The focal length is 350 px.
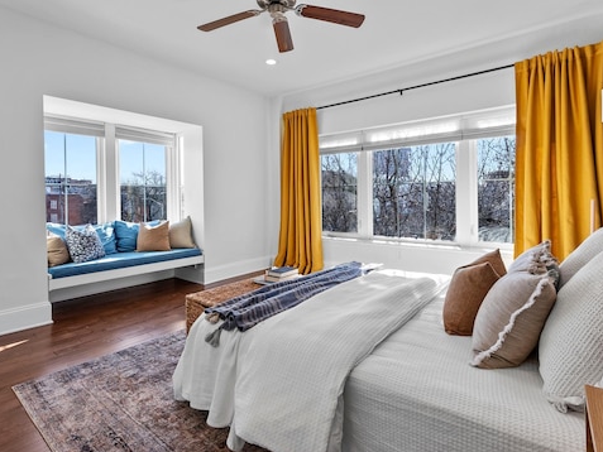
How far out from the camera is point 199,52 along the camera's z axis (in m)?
3.51

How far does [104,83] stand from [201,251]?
2136mm

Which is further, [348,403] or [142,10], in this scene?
[142,10]

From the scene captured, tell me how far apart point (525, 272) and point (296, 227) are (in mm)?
3668

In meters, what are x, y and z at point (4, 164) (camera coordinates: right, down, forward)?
(-2.41, -0.50, 2.76)

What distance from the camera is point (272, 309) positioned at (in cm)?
171

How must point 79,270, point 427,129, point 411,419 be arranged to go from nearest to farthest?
point 411,419
point 79,270
point 427,129

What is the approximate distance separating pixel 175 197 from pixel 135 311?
6.22 ft

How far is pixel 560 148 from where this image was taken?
3.03m

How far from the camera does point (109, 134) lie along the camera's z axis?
13.6 ft

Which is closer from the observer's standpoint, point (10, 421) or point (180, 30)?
point (10, 421)

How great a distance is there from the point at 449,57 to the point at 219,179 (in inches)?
120

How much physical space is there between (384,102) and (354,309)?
10.6 ft

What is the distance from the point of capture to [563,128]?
2994 millimetres

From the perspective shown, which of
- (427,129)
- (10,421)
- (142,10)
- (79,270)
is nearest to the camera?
(10,421)

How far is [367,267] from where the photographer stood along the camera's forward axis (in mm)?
2709

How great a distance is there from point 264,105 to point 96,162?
2.39m

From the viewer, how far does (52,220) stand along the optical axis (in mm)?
3815

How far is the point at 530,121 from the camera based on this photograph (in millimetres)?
3171

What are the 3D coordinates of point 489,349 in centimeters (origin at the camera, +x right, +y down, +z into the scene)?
(65, 42, 124)

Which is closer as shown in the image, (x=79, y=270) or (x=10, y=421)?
(x=10, y=421)

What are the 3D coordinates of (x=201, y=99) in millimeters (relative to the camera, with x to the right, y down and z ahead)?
(-1239, -1582, 4226)

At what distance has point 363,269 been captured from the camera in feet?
8.60
